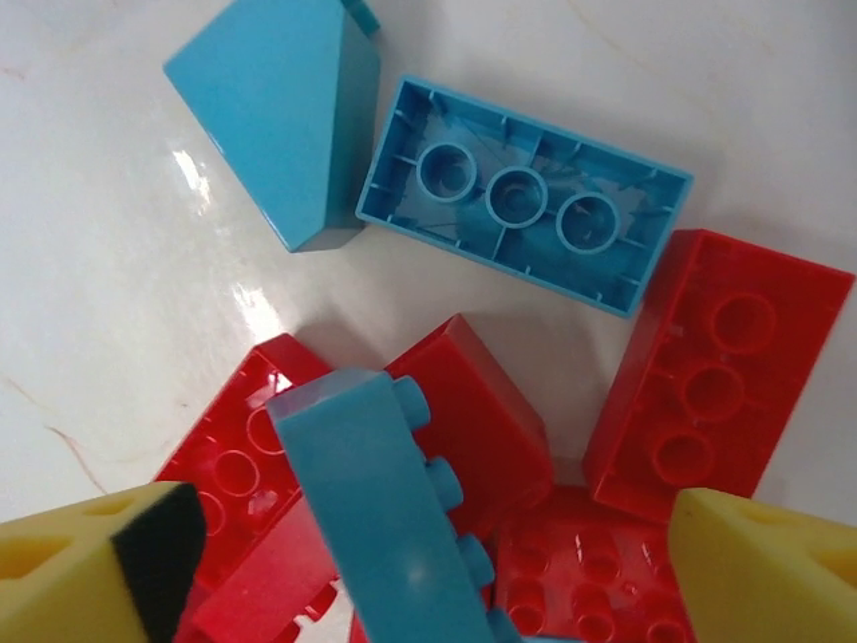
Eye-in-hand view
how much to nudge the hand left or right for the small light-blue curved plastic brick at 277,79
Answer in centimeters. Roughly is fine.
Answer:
3 centimeters to the left
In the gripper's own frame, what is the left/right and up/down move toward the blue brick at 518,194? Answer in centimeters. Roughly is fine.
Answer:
2 centimeters to the right, then 4 centimeters up
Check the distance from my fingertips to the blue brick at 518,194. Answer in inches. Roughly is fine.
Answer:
Around 3 inches
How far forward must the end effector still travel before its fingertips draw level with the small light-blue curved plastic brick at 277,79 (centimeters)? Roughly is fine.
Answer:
Around 5 centimeters
